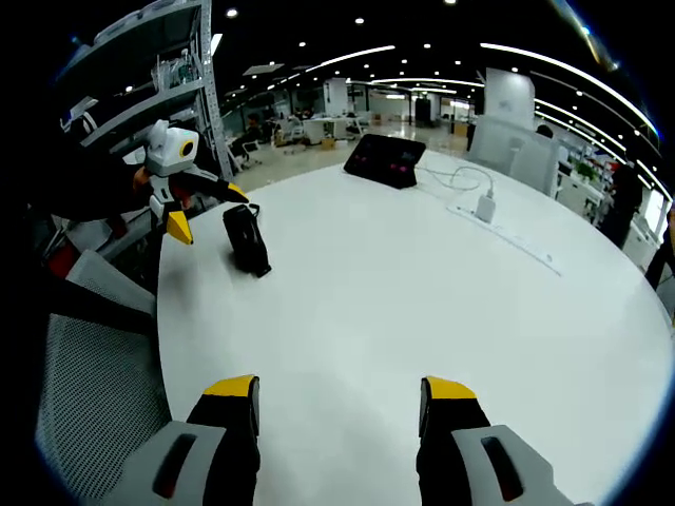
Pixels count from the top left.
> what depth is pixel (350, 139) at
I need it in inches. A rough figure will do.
Around 158 in.
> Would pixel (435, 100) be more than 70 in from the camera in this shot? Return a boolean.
true
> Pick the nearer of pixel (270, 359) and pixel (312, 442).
Pixel (312, 442) is nearer.
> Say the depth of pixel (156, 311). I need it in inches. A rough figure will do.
11 in, roughly.
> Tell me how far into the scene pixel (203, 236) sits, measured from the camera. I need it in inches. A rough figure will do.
It's about 16 in away.
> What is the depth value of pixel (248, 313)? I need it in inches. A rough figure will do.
It's roughly 10 in from the lens.
